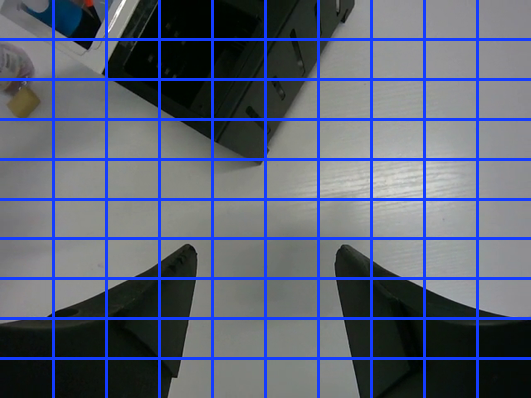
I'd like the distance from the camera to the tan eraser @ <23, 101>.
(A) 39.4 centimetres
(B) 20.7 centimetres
A

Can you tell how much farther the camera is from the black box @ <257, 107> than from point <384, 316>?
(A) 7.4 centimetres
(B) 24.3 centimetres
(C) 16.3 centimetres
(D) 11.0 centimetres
C

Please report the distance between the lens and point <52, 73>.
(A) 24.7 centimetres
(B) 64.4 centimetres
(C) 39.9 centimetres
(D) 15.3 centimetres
C

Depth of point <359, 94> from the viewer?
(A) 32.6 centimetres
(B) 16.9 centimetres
A

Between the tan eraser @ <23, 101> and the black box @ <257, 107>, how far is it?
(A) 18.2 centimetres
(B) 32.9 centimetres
B

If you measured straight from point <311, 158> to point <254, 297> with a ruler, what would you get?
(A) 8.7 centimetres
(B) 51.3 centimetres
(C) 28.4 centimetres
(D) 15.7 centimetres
D

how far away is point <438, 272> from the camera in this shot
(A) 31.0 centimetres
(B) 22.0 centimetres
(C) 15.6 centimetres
A

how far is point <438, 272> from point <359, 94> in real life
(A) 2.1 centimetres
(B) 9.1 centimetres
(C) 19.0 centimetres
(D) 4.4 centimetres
C

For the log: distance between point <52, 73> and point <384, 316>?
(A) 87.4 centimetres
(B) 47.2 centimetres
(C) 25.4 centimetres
B

